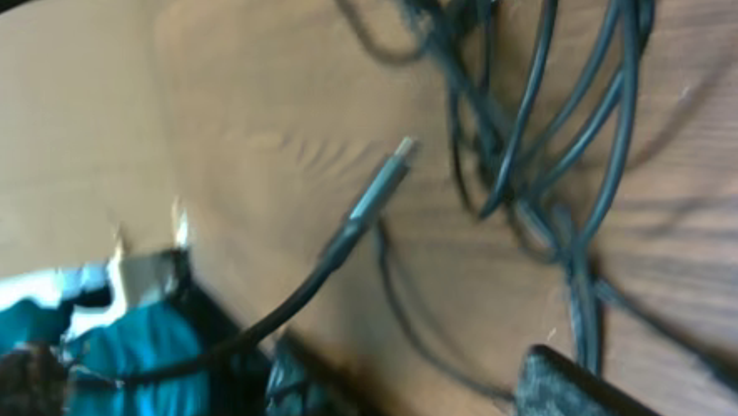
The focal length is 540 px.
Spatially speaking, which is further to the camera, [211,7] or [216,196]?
[216,196]

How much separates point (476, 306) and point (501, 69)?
0.128 meters

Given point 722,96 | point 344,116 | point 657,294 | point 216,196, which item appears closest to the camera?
point 722,96

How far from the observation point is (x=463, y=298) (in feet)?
1.032

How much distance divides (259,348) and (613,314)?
0.474m

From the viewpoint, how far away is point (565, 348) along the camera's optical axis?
0.263 m

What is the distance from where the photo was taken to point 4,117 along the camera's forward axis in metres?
0.726

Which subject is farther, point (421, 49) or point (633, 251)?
point (421, 49)

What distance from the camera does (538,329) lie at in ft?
0.898

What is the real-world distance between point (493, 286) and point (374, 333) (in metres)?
0.142

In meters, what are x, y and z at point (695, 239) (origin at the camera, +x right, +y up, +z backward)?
(0.111, -0.010, -0.202)

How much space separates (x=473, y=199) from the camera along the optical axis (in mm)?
289

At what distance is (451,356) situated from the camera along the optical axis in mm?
337

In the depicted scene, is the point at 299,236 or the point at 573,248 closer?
the point at 573,248

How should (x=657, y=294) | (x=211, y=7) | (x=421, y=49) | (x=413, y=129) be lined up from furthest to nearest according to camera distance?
(x=211, y=7) → (x=413, y=129) → (x=421, y=49) → (x=657, y=294)

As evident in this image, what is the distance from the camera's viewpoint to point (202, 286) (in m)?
0.853

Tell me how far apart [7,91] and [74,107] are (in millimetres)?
94

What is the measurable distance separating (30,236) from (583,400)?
2.908ft

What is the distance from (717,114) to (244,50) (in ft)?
1.343

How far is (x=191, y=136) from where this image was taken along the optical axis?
2.388 feet

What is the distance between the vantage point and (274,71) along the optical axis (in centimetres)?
45.3

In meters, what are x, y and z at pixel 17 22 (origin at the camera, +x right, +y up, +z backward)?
(-0.513, 0.270, -0.715)

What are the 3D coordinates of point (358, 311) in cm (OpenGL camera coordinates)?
(-1.0, -7.8, -42.2)
